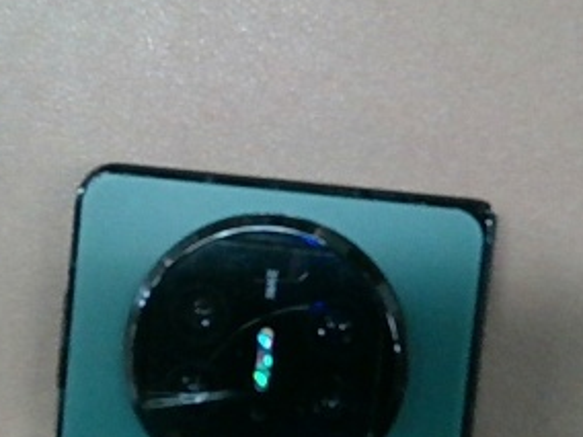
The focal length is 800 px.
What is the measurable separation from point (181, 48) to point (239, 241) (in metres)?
0.039

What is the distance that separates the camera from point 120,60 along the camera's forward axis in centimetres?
14.6

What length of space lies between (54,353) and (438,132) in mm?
82

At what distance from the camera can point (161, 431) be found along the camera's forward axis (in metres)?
0.133

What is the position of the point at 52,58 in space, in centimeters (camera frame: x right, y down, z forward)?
(-4.4, -3.0, 14.7)

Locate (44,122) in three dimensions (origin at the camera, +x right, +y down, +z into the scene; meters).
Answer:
(-0.046, -0.018, 0.148)

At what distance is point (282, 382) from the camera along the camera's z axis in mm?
131

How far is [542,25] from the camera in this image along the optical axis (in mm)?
141

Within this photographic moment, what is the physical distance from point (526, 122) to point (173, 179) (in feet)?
0.209

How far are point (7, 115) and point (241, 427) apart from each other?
7.2 centimetres

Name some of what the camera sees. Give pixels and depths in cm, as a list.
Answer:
- dark green phone (257, 429): 13.2 cm

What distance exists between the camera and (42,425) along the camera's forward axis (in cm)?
15.0

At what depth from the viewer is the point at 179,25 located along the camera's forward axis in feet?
0.477

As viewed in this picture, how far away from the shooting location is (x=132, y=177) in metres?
0.138

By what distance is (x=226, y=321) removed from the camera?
0.433ft
